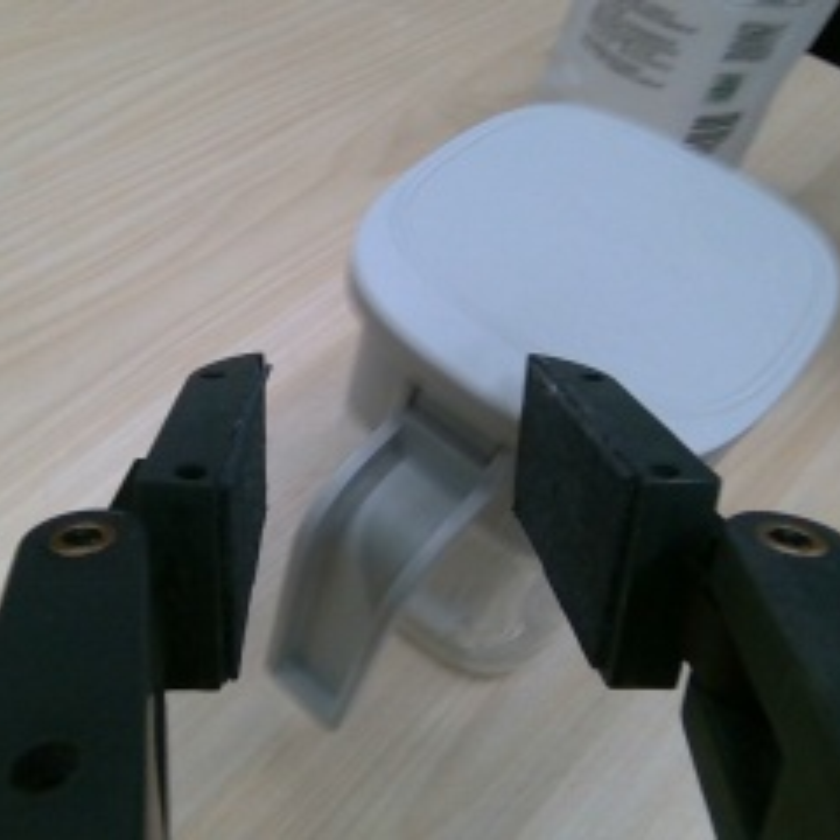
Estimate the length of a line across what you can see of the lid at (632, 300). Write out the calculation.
Actual size: about 7.6 cm
Opposite edges: (392, 186), (794, 377)
Size in the image = sqrt((794 - 392)^2 + (377 - 186)^2) = 445 px
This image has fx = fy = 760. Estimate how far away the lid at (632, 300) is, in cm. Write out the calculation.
Depth = focal length * actual size / size in the image = 760 * 7.6 / 445 = 13.0 cm
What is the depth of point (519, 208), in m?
0.141
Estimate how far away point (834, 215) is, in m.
0.356
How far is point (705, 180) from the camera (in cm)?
15.2
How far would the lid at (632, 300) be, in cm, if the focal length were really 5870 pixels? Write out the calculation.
Depth = focal length * actual size / size in the image = 5870 * 7.6 / 445 = 100.3 cm
